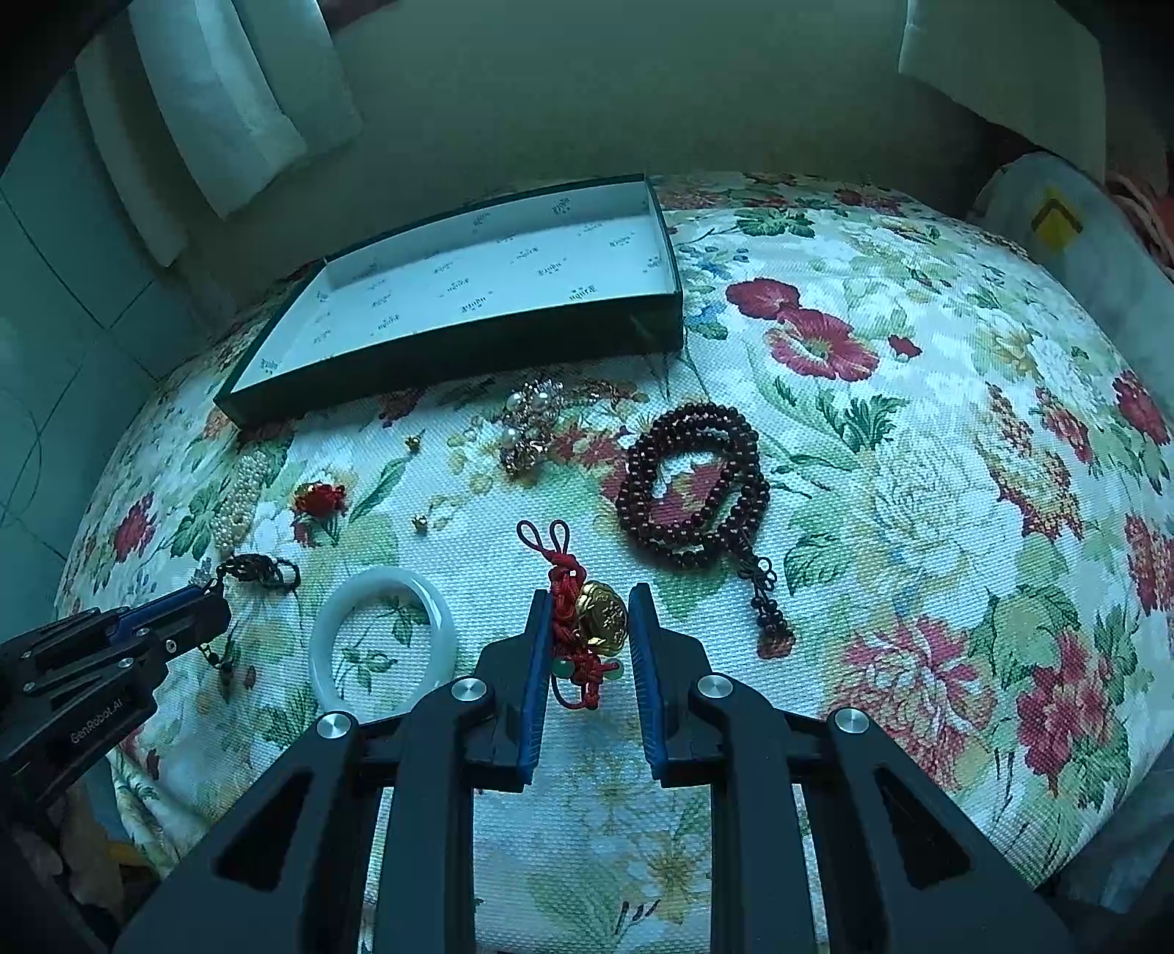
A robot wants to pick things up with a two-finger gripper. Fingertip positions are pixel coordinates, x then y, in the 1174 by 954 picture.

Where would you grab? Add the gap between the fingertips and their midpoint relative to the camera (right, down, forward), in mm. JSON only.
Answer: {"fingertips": [[610, 542], [770, 435]], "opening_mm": 81, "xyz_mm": [41, -2, 171]}

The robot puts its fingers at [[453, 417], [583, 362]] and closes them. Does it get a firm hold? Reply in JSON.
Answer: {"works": false, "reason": "misses"}

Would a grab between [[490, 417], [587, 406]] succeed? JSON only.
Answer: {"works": true}

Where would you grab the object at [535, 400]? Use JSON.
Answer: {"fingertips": [[484, 434], [589, 422]]}

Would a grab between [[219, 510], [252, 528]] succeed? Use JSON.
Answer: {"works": true}

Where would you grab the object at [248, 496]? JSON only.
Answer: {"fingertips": [[214, 560], [271, 448]]}

